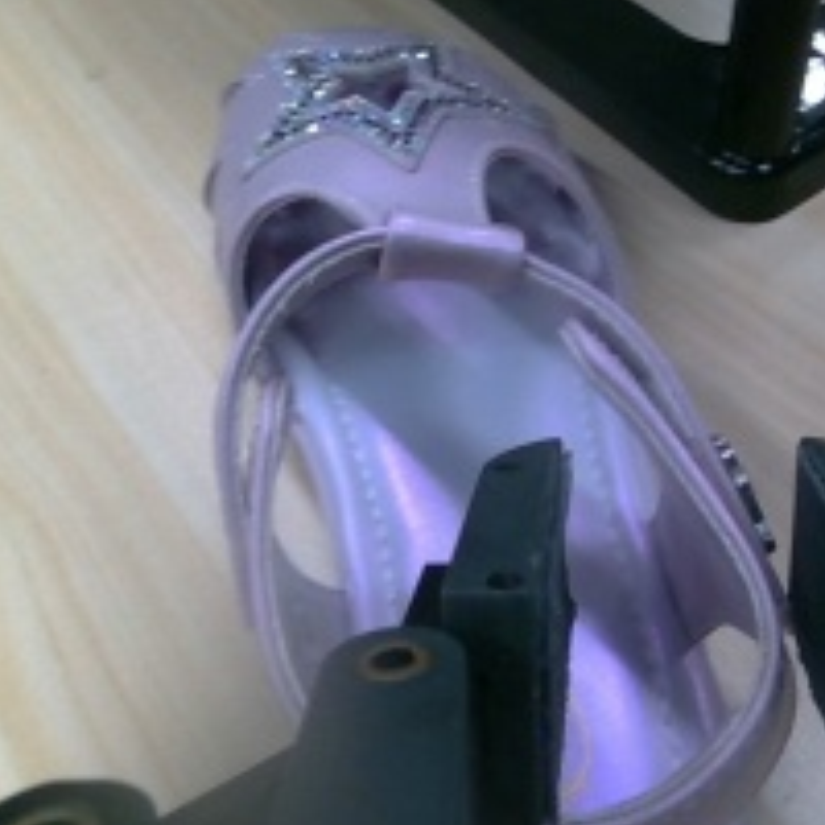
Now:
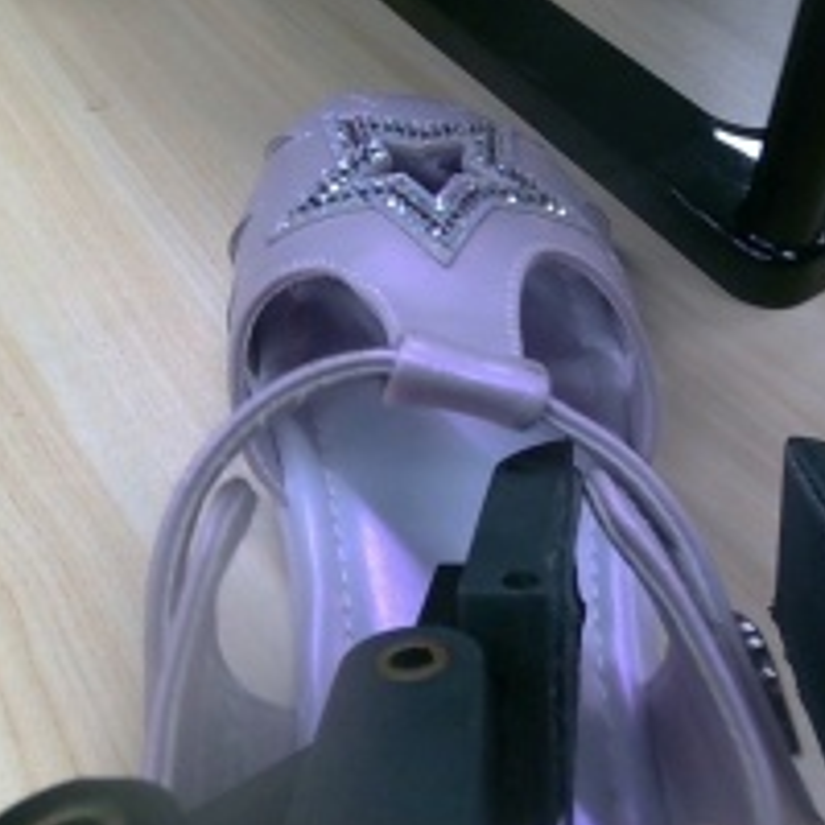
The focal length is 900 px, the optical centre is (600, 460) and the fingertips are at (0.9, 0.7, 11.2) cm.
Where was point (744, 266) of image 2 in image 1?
[719, 181]
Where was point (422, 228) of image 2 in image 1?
[384, 141]
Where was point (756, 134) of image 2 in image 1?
[724, 47]
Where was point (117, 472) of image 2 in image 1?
[135, 417]
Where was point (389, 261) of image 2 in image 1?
[359, 175]
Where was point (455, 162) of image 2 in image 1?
[403, 80]
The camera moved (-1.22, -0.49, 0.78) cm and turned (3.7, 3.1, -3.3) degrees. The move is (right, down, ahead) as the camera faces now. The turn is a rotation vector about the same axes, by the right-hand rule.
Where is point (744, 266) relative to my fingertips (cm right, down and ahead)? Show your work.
Same point in image 1: (719, 181)
Lens distortion: small
Without the rotation = (719, 181) rotated by (-3.7, -3.1, 3.3) degrees = (682, 251)
Parallax in x = 682 - 744 = -62 px
Pixels from centre = 682 - 600 = 82 px
Depth = (focal length * move right - pixels from centre * move ahead) / parallax = (900 * (-1.22) - 82 * 0.78) / (-62) = (-1098 - 63.96) / (-62) = -1161.96 / (-62) = 18.7 cm
Right of the camera = (x - centre x) * depth / focal length = (744 - 600) * 18.7 / 900 = 3.0 cm
Down from the camera = (y - centre y) * depth / focal length = (266 - 460) * 18.7 / 900 = -4.0 cm
Offset = (right, down, depth) - fingertips = (3.0, -4.0, 18.7) - (0.9, 0.7, 11.2) = (2.1, -4.7, 7.5) cm
Is that point where the fingertips would close? no
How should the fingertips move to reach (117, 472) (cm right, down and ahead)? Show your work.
Same point in image 1: (135, 417)
Lens distortion: small
Without the rotation = (135, 417) rotated by (-3.7, -3.1, 3.3) degrees = (74, 446)
Parallax in x = 74 - 117 = -43 px
Pixels from centre = 74 - 600 = -526 px
Depth = (focal length * move right - pixels from centre * move ahead) / parallax = (900 * (-1.22) - (-526) * 0.78) / (-43) = (-1098 - (-410.28)) / (-43) = -687.72 / (-43) = 16.0 cm
Right of the camera = (x - centre x) * depth / focal length = (117 - 600) * 16.0 / 900 = -8.6 cm
Down from the camera = (y - centre y) * depth / focal length = (472 - 460) * 16.0 / 900 = 0.2 cm
Offset = (right, down, depth) - fingertips = (-8.6, 0.2, 16.0) - (0.9, 0.7, 11.2) = (-9.5, -0.5, 4.8) cm
Is that point where the fingertips would close? no
